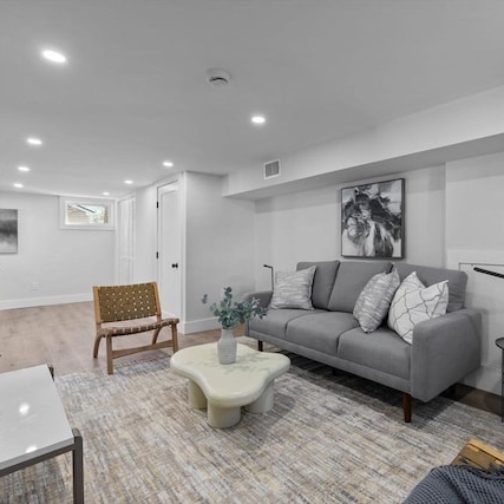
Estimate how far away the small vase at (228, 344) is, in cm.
235.4
